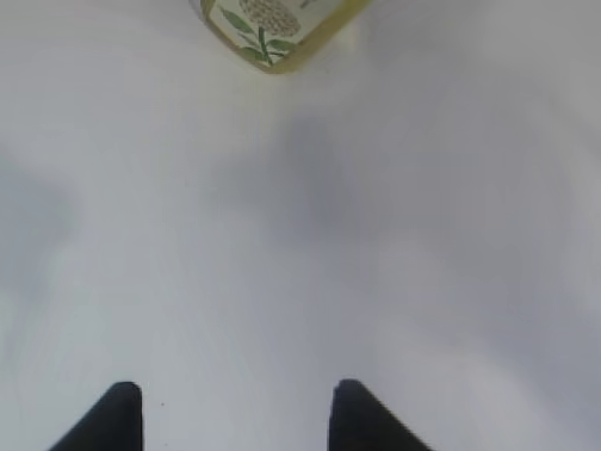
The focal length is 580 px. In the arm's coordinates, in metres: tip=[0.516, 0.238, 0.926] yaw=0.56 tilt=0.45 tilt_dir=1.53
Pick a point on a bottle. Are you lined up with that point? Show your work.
Bottle: at (276, 35)
Spot straight below the gripper: (150, 340)
Error right in the image ≈ 0.042 m
Error up in the image ≈ 0.119 m
Image right, in the arm's axes = (cos(yaw), sin(yaw)) = (cos(0.56), sin(0.56)) = (0.847, 0.531)
Image up, in the arm's axes = (-sin(yaw), cos(yaw)) = (-0.531, 0.847)
Move = error right × image right + error up × image up = 0.042 × (0.847, 0.531) + 0.119 × (-0.531, 0.847) = (-0.028, 0.123) m
New position = tip + move = (0.516, 0.238) + (-0.028, 0.123) = (0.488, 0.361) m
Distance to move = √((-0.028)² + 0.123²) = 0.126 m
Lined up (within 0.02 m)? 0.126 ≥ 0.02, so no
